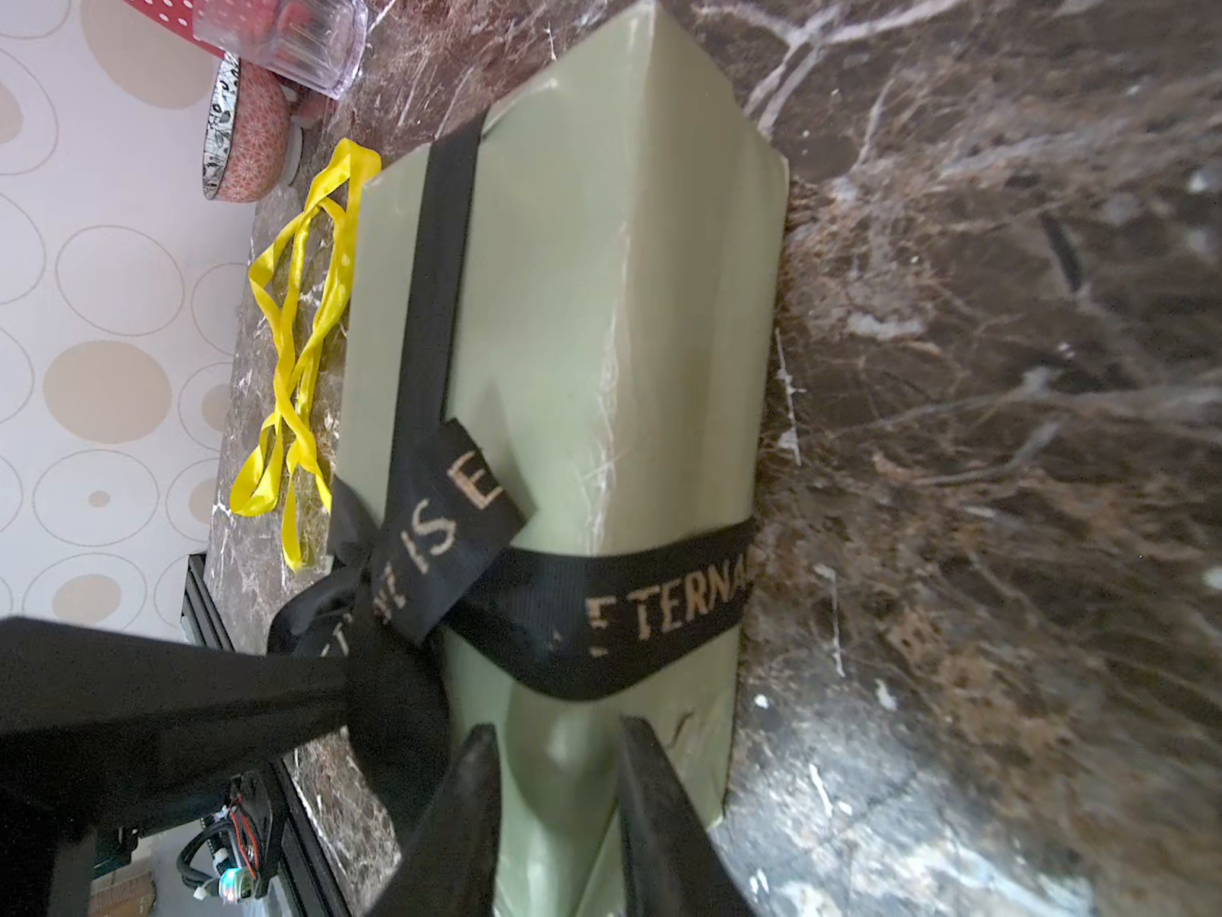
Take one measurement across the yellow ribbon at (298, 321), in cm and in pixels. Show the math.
Real size ≈ 24.7 cm
Endpoints: (271, 509), (321, 171)
Apparent size = sqrt((321 - 271)^2 + (509 - 171)^2) = 342 px
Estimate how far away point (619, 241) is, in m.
0.095
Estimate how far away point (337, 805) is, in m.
0.305
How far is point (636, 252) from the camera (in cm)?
9.5
